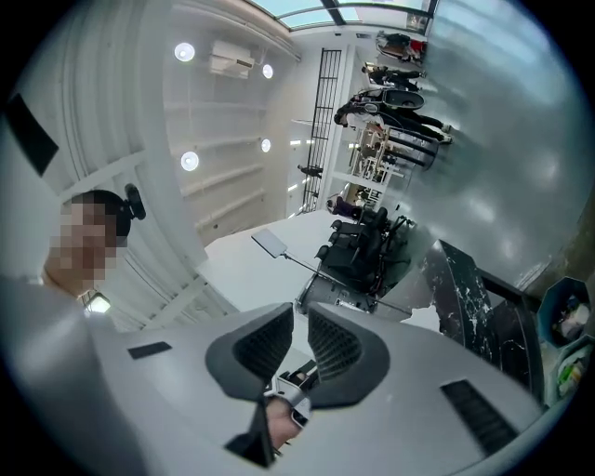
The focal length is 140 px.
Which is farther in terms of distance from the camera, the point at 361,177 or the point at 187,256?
the point at 361,177

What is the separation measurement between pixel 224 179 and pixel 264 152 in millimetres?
2291

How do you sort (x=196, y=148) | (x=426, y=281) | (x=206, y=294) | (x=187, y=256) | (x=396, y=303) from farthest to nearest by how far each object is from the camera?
(x=196, y=148) → (x=206, y=294) → (x=187, y=256) → (x=396, y=303) → (x=426, y=281)

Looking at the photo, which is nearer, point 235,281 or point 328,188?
point 235,281

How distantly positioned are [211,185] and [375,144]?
6.185 m

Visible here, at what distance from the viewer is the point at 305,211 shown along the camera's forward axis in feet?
24.527

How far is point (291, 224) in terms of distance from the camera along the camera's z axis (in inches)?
149.17

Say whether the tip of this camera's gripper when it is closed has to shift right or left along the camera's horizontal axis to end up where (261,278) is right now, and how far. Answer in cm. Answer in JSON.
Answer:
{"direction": "left", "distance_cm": 52.2}

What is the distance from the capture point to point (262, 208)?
7.507m

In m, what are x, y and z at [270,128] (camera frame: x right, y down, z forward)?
(-1.267, -4.715, 5.287)

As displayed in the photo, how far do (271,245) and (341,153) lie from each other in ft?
16.823

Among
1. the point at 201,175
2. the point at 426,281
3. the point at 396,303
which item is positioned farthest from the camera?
the point at 201,175

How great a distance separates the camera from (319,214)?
4.460 meters

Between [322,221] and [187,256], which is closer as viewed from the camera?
[187,256]

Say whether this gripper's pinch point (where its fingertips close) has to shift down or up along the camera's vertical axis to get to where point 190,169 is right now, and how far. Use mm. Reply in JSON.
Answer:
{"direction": "up", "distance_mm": 1897}

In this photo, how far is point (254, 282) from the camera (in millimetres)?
1833

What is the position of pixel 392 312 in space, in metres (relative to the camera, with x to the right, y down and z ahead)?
(0.335, 0.278, 0.408)

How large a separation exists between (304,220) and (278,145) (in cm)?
408.4

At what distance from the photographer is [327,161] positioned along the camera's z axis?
518.1cm

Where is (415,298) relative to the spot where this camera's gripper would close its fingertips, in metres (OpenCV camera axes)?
(0.347, 0.134, 0.213)

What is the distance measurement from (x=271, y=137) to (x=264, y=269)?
5.991 m

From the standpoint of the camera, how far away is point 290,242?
116.84 inches

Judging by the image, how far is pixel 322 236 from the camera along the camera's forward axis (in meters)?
3.112

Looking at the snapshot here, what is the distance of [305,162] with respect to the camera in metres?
6.039

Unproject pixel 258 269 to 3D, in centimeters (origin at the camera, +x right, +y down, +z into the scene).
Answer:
(-61.0, 52.3, 207.5)

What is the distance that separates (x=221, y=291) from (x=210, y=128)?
5.218 meters

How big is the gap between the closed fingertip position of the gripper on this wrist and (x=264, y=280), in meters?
1.942
